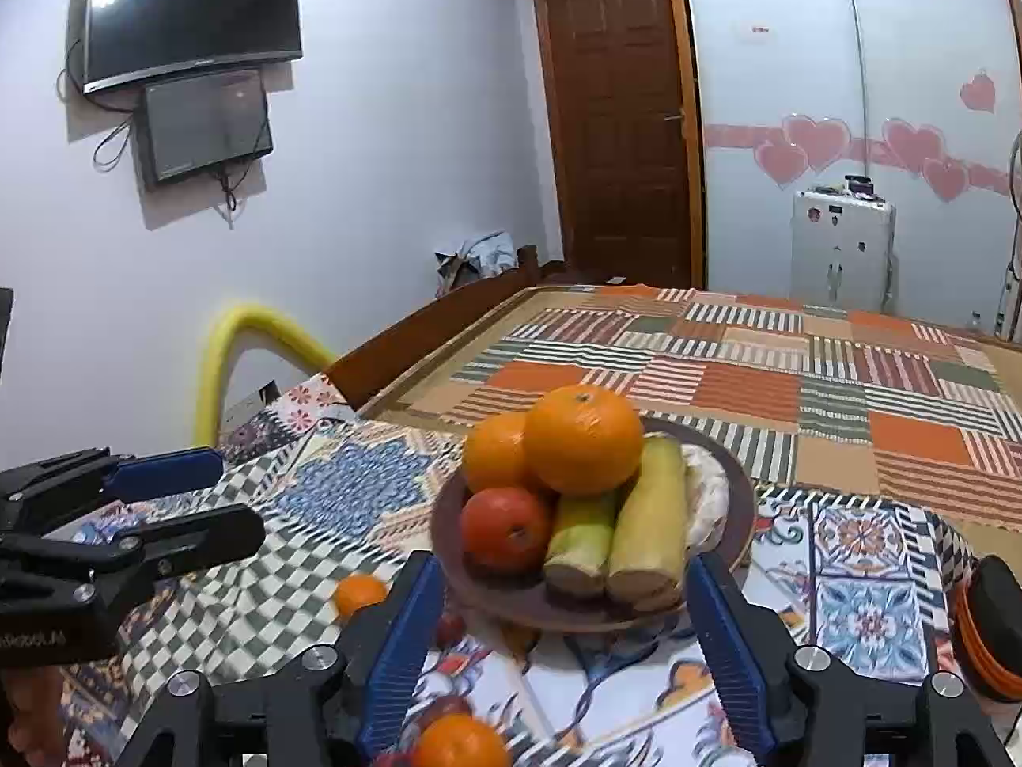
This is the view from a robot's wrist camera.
The estimated distance from the red fruit at (505, 529) to the dark brown plate at (497, 601) is 3.7 centimeters.
The true width of the red fruit at (505, 529) is 4.7 centimeters.
The dark brown plate at (497, 601) sits 23.7 centimeters from the camera.
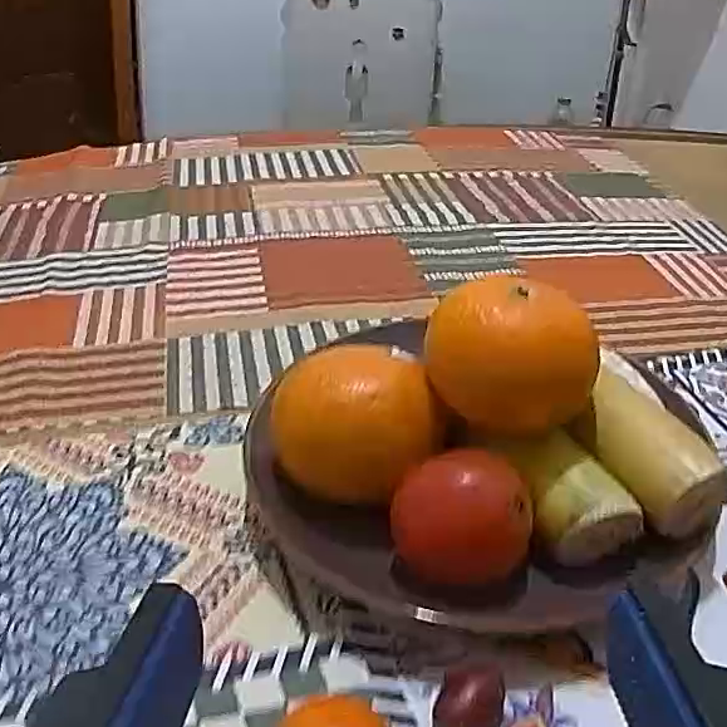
The estimated distance from the dark brown plate at (313, 564) to the patchwork mat at (306, 256) is 70.0 centimeters.
The patchwork mat at (306, 256) sits 91.2 centimeters from the camera.
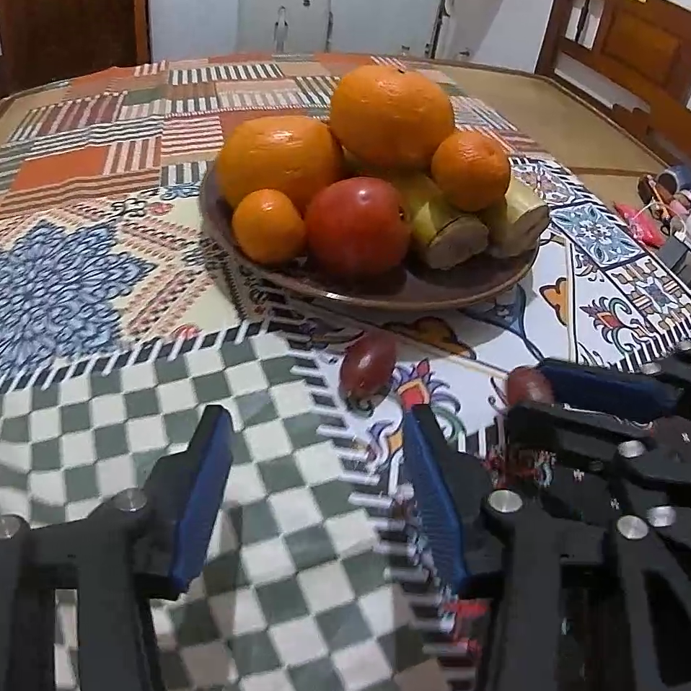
The estimated distance from the green-and-white checked patchwork cloth at (89, 416) to the small dark-red oval fruit at (368, 362) is 11.5 centimeters.
The green-and-white checked patchwork cloth at (89, 416) sits 15.9 centimeters from the camera.
